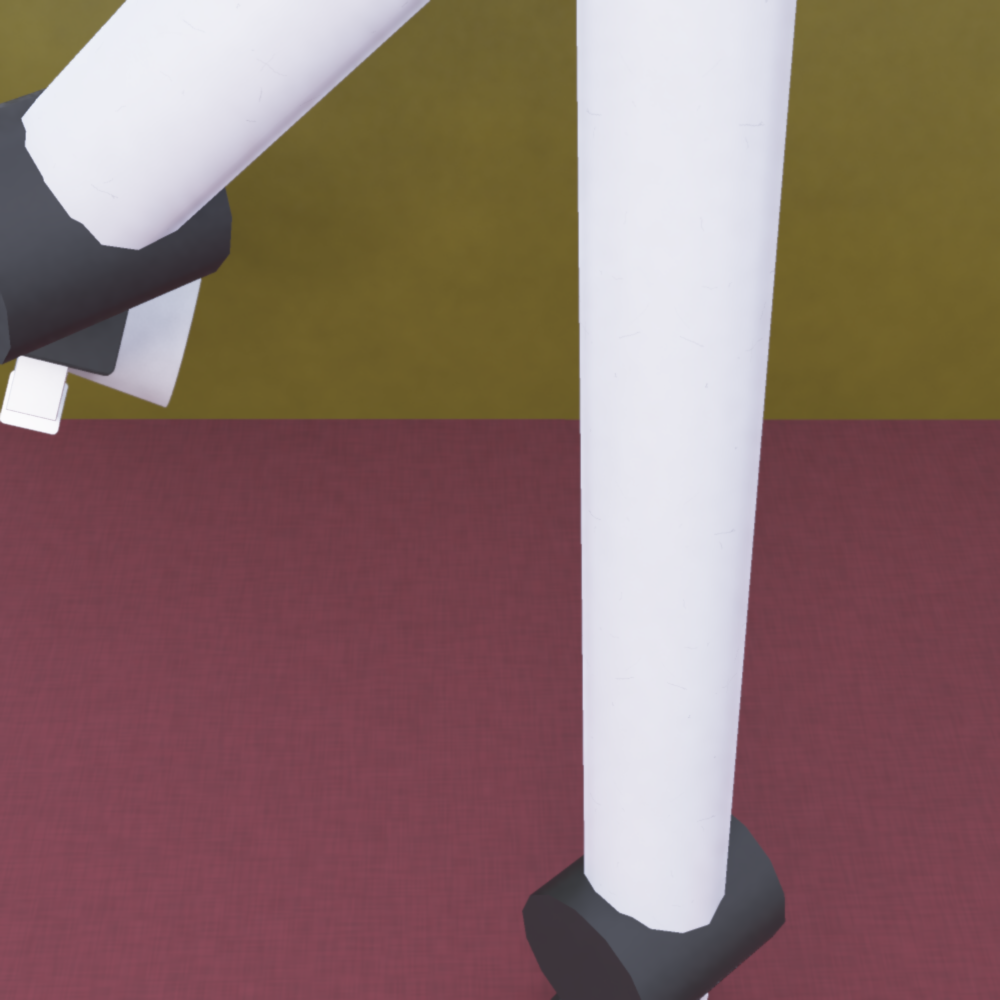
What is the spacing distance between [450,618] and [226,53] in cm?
50.5

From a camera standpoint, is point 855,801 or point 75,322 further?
point 855,801

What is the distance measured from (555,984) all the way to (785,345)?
0.473 meters

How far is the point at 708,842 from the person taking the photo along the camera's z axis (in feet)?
1.615

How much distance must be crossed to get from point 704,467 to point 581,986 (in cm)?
22.6

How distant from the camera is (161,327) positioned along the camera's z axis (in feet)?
2.288

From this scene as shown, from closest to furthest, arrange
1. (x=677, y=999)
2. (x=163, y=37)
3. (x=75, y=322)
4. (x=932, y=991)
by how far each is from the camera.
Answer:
1. (x=163, y=37)
2. (x=75, y=322)
3. (x=677, y=999)
4. (x=932, y=991)

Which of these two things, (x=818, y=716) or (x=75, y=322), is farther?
(x=818, y=716)

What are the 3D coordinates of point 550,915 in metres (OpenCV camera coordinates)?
(0.017, 0.140, 0.530)

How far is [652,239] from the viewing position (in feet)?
1.163

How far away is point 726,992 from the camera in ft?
2.215

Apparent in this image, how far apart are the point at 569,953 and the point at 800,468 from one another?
1.495 feet

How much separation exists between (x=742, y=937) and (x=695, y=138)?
299 millimetres

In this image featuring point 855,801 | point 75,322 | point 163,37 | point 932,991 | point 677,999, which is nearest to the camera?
point 163,37

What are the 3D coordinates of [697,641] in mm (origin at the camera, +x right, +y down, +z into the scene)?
(54, 39, 432)

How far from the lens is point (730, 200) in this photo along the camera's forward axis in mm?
348

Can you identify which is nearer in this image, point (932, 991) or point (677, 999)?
point (677, 999)

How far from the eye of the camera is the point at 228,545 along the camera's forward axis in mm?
866

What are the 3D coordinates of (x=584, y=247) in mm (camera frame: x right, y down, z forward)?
(20, -60, 374)

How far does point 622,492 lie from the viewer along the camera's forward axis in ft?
1.324

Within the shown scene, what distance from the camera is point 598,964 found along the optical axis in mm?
518

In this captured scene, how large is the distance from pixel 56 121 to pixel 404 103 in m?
0.438

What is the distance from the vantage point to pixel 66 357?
56.7cm
